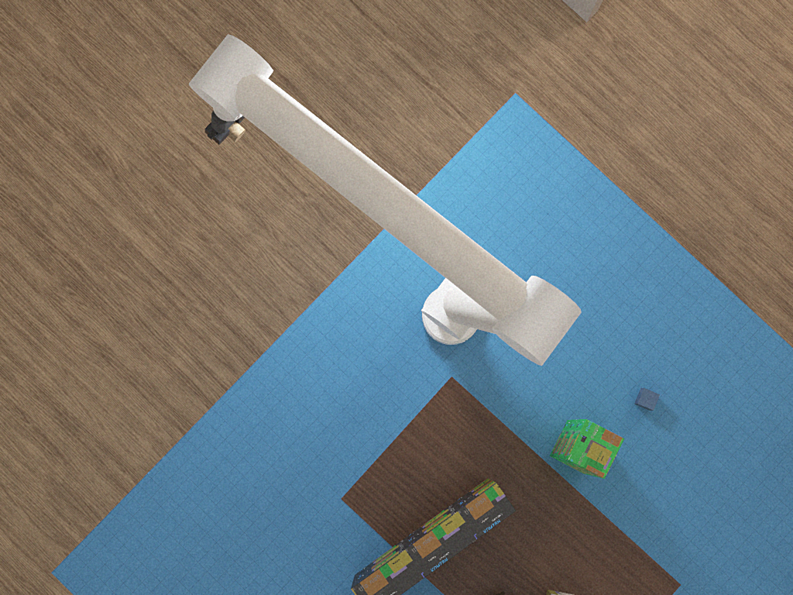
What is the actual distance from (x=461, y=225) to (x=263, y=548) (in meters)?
0.671

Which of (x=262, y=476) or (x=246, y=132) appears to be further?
(x=246, y=132)

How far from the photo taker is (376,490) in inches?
80.26

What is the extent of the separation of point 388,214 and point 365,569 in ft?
2.454

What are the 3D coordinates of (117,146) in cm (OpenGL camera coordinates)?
(-70.2, 38.1, -291.3)

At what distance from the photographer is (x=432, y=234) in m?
1.488

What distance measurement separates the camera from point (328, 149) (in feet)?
4.990

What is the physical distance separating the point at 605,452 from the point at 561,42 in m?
1.419

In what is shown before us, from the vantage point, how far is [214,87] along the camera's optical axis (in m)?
1.542

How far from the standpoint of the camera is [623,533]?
6.660 feet

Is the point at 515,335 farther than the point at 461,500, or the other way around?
the point at 461,500

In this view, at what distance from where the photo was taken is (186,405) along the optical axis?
2.839m

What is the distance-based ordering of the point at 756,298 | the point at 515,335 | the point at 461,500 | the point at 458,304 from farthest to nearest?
the point at 756,298 > the point at 461,500 > the point at 458,304 > the point at 515,335

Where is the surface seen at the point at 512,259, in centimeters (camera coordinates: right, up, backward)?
(20.9, 6.9, -208.6)

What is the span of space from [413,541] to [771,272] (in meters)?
1.418

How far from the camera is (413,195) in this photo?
1515 mm

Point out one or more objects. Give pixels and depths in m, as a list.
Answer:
- box (587,447): 1.842 m

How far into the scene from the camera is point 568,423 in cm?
201.5
